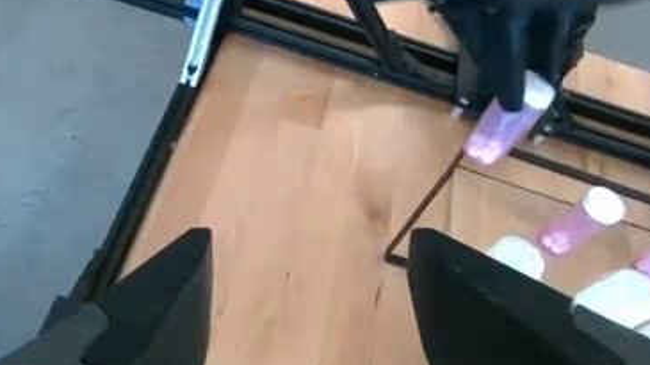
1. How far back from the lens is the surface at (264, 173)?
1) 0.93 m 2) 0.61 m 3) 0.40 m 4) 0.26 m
2) 0.61 m
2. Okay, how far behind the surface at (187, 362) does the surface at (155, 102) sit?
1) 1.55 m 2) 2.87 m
1) 1.55 m
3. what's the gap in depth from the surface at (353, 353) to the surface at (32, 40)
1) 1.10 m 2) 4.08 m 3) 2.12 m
1) 1.10 m
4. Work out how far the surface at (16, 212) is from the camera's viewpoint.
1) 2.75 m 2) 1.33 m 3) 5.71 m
2) 1.33 m
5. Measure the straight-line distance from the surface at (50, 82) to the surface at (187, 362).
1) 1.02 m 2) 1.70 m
2) 1.70 m
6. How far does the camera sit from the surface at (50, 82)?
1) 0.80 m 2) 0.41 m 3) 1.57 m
3) 1.57 m
